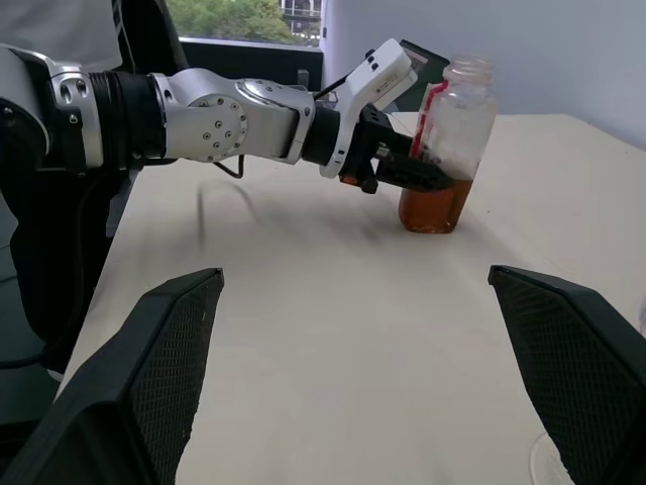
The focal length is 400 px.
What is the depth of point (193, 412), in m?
0.079
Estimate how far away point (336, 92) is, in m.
0.346
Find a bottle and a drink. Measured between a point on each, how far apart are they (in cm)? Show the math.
Bottle: pixel (462, 110), depth ≈ 33.6 cm
Drink: pixel (427, 212), depth ≈ 38.2 cm
Gap across the image ≈ 8.5 cm
Depth gap = 38.2 − 33.6 = 4.6 cm
Distance = √(gap across the image² + depth gap²) = √(8.5² + 4.6²) = 9.7 cm
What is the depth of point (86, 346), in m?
0.255
